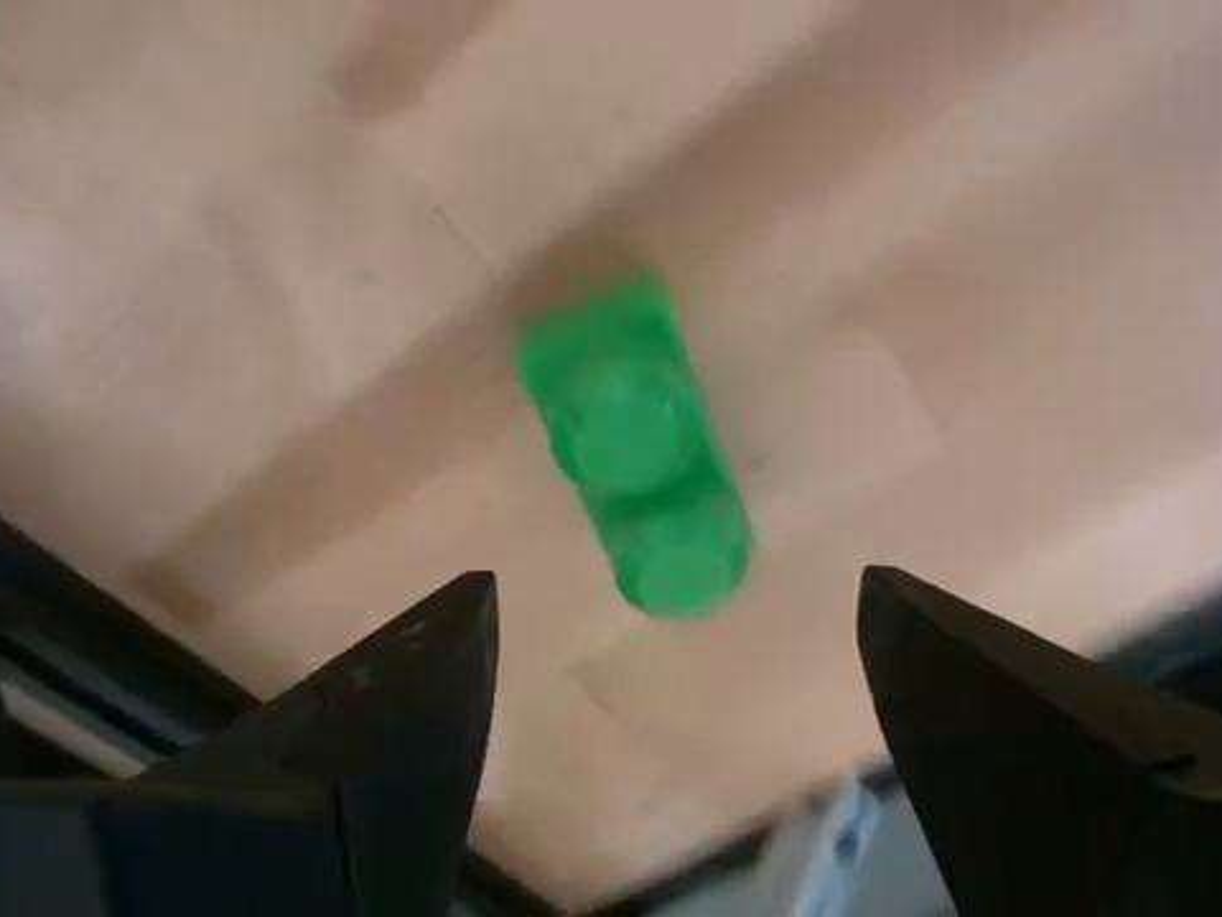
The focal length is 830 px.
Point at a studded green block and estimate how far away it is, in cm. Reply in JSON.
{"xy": [635, 457], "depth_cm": 15.9}
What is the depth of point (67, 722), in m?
0.213
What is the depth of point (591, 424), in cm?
15.6
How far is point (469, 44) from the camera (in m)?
0.152
